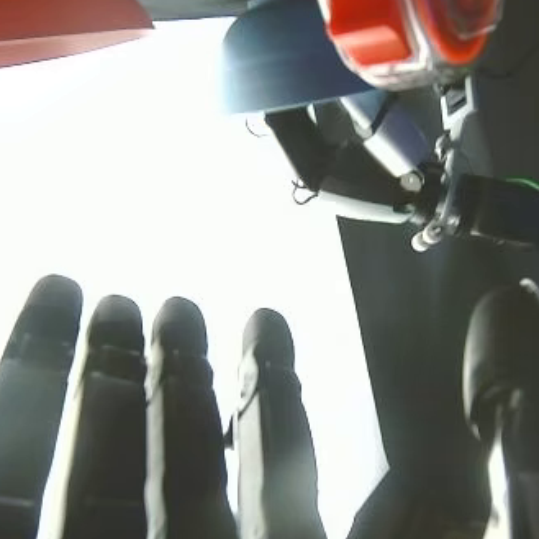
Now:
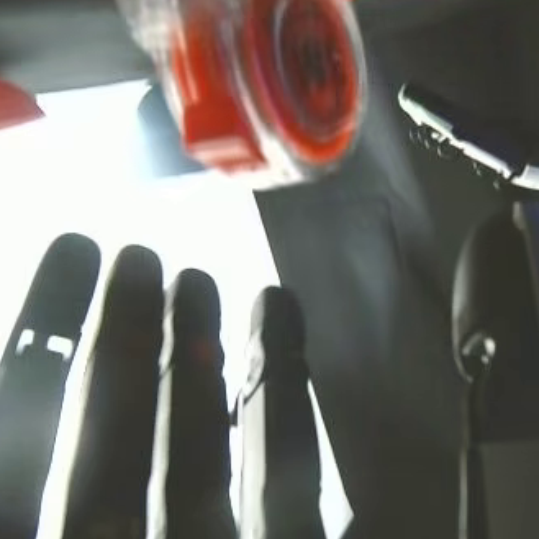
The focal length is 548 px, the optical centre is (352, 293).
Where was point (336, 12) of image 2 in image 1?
out of view
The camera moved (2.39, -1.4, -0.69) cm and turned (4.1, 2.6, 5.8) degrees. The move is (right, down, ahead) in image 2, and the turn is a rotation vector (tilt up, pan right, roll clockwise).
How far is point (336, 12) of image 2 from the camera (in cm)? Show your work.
Match in image 1: out of view, so can't triangulate
Depth ≈ 16.0 cm
